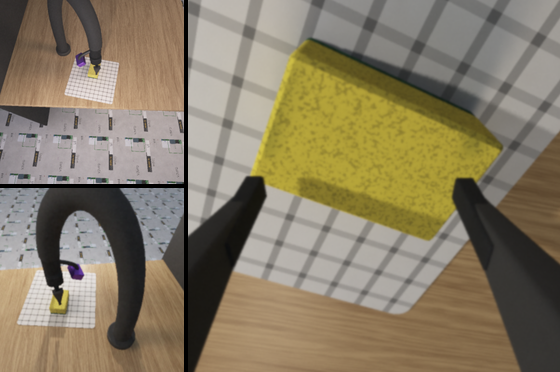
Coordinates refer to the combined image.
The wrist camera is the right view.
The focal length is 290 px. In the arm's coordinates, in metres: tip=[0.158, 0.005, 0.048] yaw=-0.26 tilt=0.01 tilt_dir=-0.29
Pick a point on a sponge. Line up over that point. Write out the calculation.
Sponge: pixel (369, 142)
Where the gripper would land: (359, 173)
Offset right in the picture ≈ 0.005 m
Offset up in the picture ≈ 0.014 m
Picture right, in the arm's axes = (cos(yaw), sin(yaw)) = (cos(-0.26), sin(-0.26)) = (0.966, -0.257)
Picture up, in the arm's axes = (-sin(yaw), cos(yaw)) = (0.257, 0.966)
Move = offset right × picture right + offset up × picture up = 0.005 × (0.966, -0.257) + 0.014 × (0.257, 0.966) = (0.008, 0.012) m
New position = tip + move = (0.158, 0.005) + (0.008, 0.012) = (0.166, 0.017) m
Distance to move = √(0.008² + 0.012²) = 0.014 m
Already lined up (within 0.02 m)? 0.014 < 0.02, so yes
